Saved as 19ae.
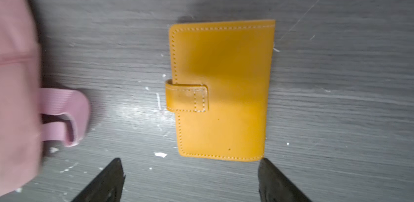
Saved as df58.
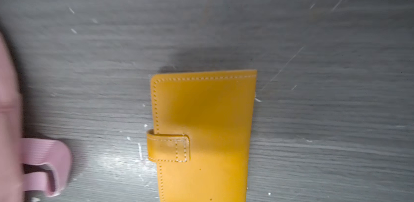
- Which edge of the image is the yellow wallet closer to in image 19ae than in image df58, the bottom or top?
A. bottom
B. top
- B
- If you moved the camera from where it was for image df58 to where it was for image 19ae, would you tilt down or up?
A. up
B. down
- B
